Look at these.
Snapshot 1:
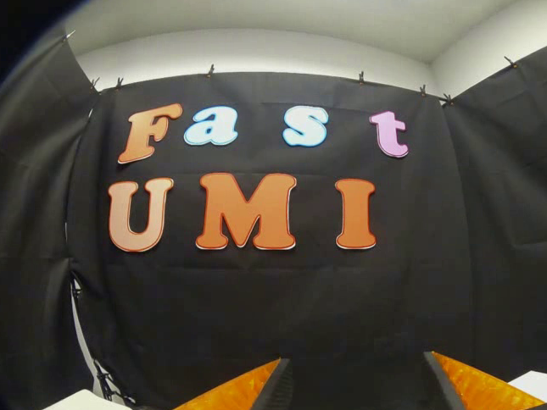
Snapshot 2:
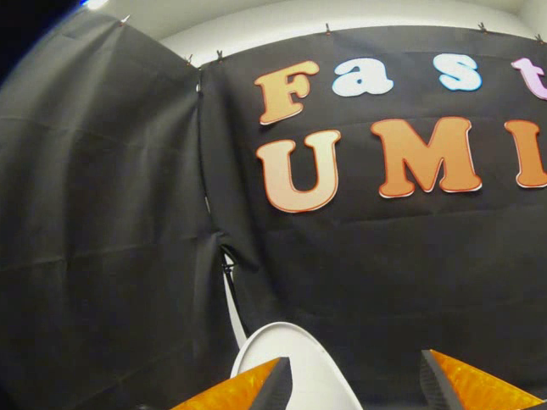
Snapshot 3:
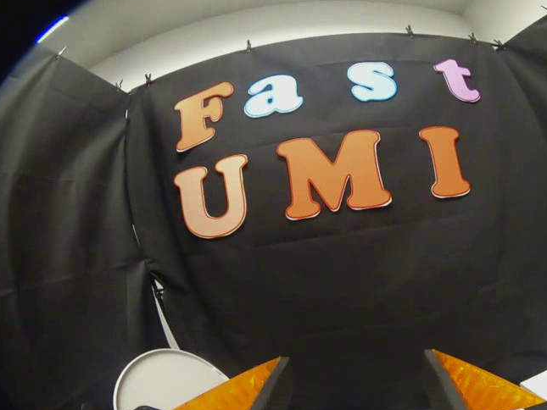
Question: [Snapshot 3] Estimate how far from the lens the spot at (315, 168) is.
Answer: 40.8in

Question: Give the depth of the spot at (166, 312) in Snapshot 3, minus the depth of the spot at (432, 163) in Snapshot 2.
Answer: 11.6in

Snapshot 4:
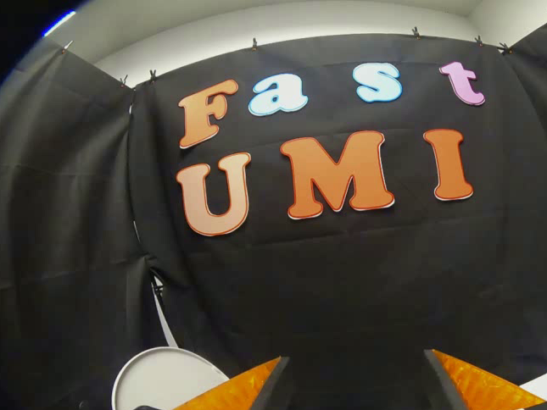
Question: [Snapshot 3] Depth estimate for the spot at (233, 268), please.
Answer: 43.4in

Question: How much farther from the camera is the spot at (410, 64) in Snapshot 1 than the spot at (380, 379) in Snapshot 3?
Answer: 52.5in

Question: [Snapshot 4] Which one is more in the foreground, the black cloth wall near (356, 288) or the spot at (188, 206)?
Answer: the black cloth wall near (356, 288)

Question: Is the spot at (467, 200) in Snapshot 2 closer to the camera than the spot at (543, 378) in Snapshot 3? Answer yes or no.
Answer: no

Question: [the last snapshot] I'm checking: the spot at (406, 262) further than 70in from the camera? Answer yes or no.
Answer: no

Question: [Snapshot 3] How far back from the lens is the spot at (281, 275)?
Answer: 41.0in

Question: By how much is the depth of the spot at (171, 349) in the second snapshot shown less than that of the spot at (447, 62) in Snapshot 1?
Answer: 47.1in

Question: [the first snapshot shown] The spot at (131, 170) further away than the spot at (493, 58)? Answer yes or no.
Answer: no

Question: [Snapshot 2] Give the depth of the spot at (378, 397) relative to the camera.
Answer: 37.5in

